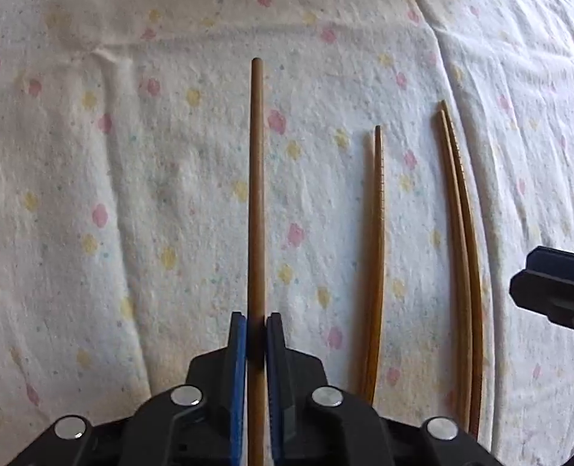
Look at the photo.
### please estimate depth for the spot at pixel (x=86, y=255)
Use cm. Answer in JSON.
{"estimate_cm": 13.8}

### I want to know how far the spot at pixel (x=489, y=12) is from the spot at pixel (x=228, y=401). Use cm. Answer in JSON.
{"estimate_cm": 27.5}

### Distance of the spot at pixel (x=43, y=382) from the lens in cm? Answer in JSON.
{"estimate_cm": 13.1}

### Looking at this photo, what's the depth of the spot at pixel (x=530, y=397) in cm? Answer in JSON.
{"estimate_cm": 18.8}

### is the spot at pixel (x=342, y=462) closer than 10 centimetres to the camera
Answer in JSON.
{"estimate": true}

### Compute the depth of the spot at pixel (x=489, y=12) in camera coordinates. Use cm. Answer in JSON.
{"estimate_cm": 19.7}

